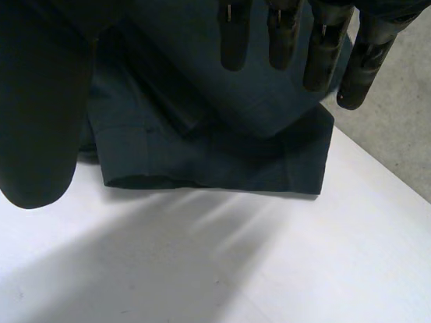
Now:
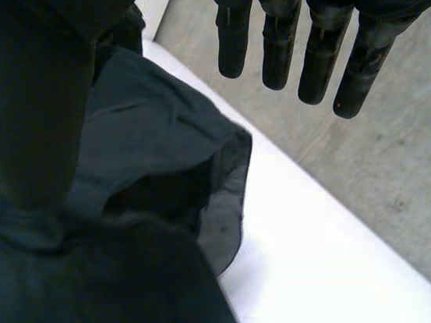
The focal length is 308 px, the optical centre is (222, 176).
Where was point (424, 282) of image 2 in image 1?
[363, 153]
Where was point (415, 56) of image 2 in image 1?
out of view
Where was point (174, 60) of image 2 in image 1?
out of view
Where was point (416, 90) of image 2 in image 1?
out of view
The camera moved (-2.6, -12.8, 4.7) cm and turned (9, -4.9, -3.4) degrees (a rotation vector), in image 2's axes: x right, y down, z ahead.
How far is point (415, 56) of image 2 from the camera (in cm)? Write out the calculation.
In image 1: out of view, so can't triangulate
Estimated depth: about 54.3 cm
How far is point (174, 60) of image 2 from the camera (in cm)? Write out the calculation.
In image 1: out of view, so can't triangulate
Estimated depth: about 85.6 cm
